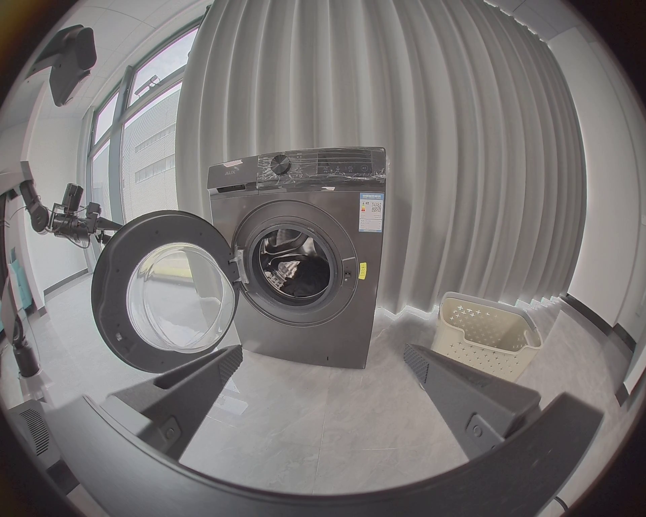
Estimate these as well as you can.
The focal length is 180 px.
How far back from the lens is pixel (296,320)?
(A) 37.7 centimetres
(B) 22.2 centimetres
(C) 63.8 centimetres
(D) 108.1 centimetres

C

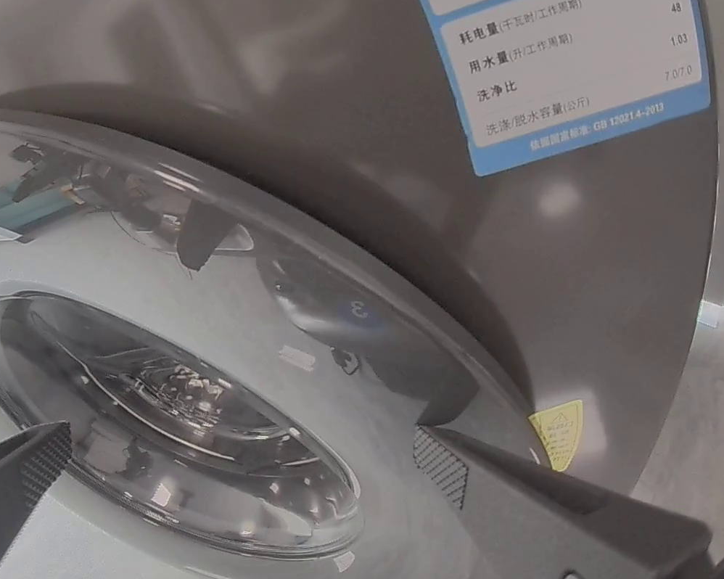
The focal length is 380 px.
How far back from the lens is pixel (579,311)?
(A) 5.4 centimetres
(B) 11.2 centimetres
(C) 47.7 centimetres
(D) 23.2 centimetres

B

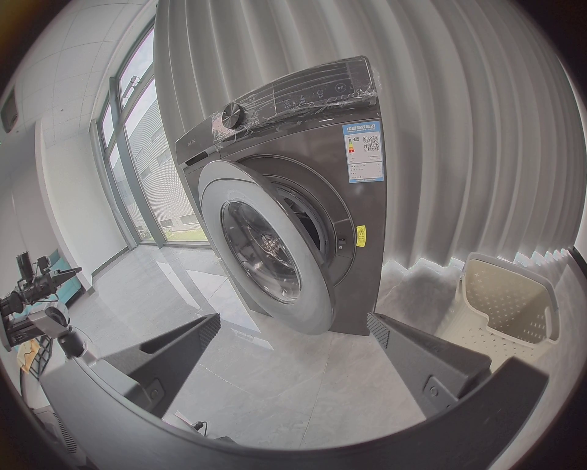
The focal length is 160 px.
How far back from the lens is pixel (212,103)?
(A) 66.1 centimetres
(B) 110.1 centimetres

A

